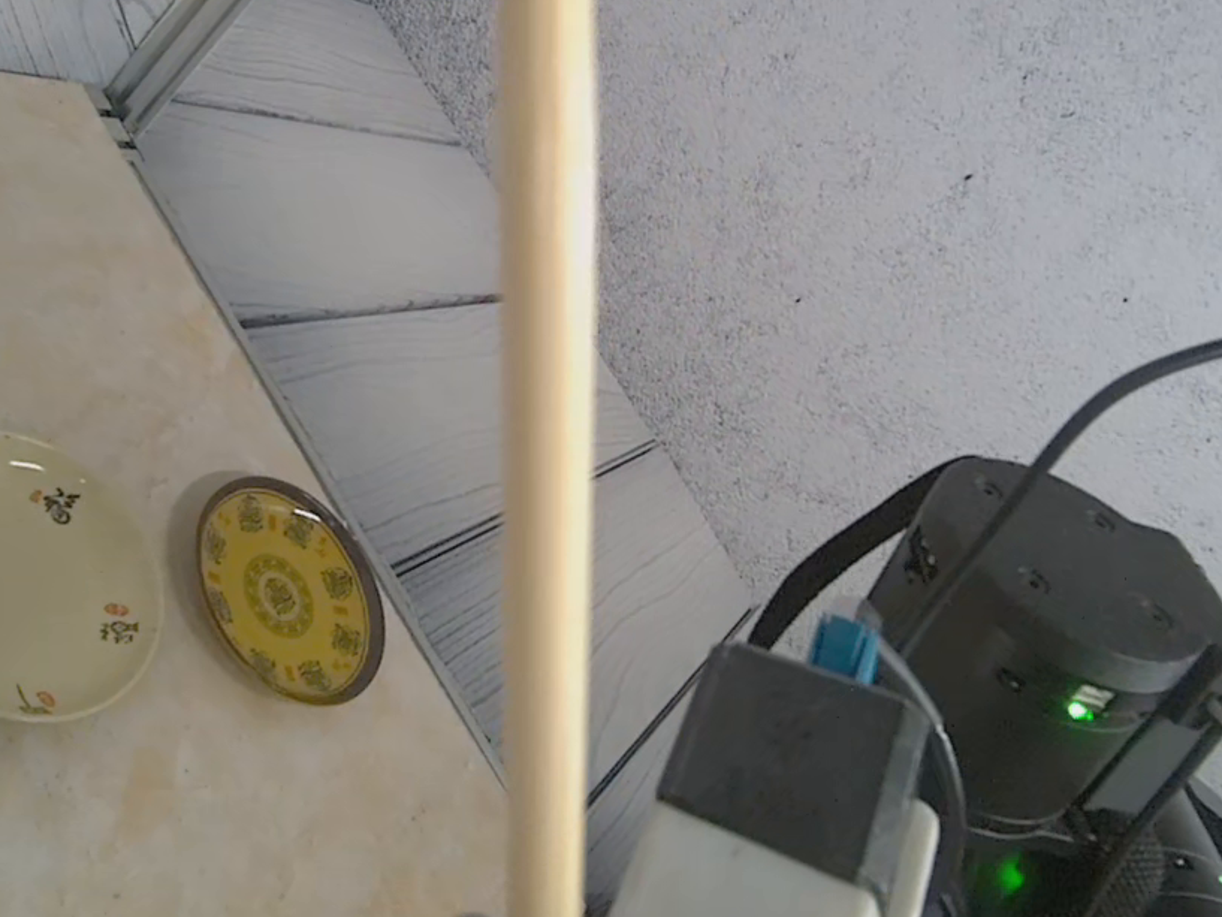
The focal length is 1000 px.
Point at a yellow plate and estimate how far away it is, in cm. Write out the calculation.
Pixel: (283, 570)
Edge pixels: (219, 491), (358, 693)
Span in the image = sqrt((358 - 219)^2 + (693 - 491)^2) = 245 px
Actual span: about 14.9 cm
Distance from the camera = focal length * actual span / span in the image = 1000 * 14.9 / 245 = 60.8 cm
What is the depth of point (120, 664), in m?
0.520
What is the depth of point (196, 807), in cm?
51.9
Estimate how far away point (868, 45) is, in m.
0.625
